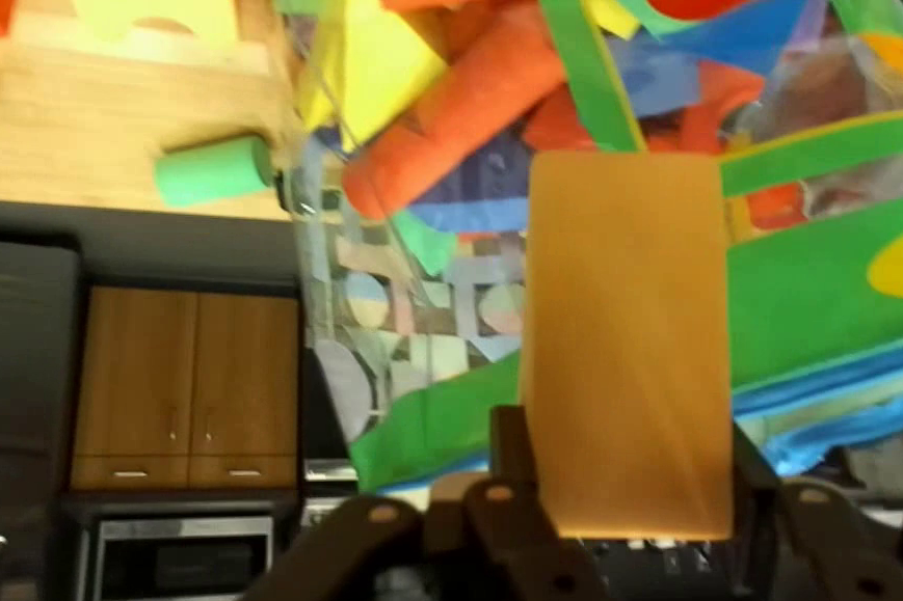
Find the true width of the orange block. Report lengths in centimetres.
I'd put it at 4.0 cm.
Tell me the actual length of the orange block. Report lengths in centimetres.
around 7.6 cm
